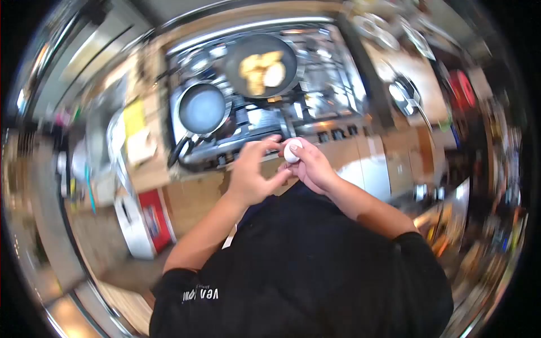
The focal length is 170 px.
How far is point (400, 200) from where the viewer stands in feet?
4.462

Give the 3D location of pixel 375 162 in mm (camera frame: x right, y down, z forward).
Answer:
(1018, -60, 1404)

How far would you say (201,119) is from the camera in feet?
1.814

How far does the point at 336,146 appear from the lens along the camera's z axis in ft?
4.632

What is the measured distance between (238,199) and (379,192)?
157.0 centimetres

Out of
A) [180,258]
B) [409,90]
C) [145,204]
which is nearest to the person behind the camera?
[180,258]

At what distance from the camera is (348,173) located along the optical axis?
144.6cm

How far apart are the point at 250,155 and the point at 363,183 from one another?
1.439m

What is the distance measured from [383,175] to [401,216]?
4.511 feet

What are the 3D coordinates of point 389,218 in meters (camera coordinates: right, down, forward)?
(0.274, 0.112, 0.307)

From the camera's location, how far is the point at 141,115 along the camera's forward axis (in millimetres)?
535

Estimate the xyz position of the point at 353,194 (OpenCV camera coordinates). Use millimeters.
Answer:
(187, 55, 337)

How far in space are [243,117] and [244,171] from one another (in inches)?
13.12

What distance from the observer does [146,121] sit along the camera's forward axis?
21.29 inches

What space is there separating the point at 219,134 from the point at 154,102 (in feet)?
1.026

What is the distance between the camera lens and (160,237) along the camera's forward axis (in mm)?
1237

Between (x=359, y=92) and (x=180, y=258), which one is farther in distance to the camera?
(x=359, y=92)

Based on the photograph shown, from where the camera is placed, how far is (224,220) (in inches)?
14.47

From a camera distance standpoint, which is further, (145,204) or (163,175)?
(145,204)

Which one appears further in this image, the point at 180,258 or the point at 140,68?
the point at 140,68

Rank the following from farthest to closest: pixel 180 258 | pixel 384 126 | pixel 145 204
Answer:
1. pixel 145 204
2. pixel 384 126
3. pixel 180 258

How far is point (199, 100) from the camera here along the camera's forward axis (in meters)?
0.564

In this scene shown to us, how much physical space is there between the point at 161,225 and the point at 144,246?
0.321 meters
